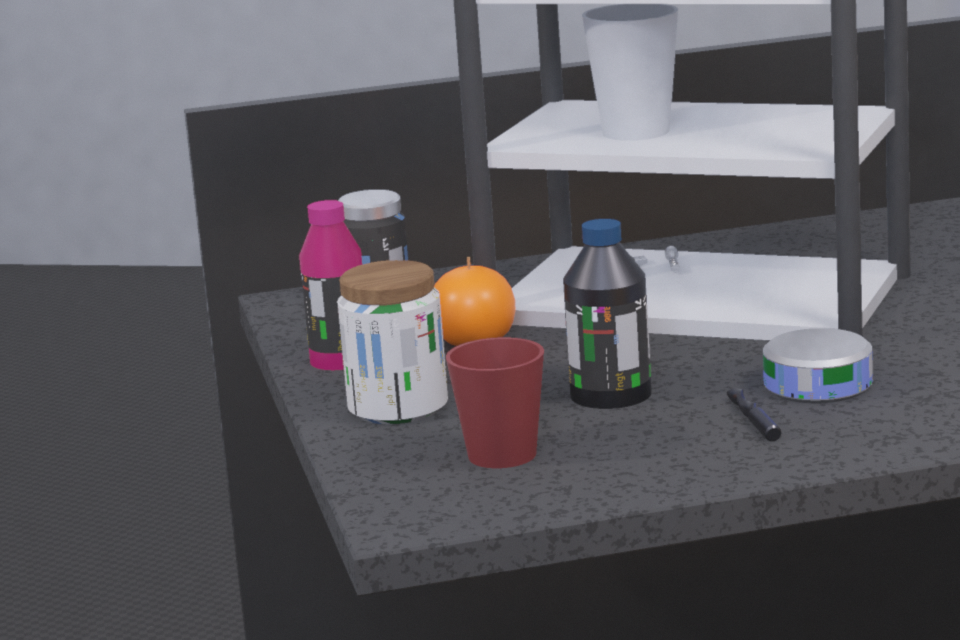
**How far is the bottle at pixel (322,280) away from the bolt at pixel (672,258)? No need to be exact. Say it as you would aloud.**
thirty-five centimetres

**Estimate the camera's range to the bottle at pixel (322,280). No need to be exact. Say it as you would aloud.**
one hundred eighty-seven centimetres

**Which is nearer to us in this shot, the bolt at pixel (672,258) or the cup at pixel (498,399)?**
the cup

**Is it more than 400 centimetres from the camera to the spot at pixel (771,346)? True or false?**
false

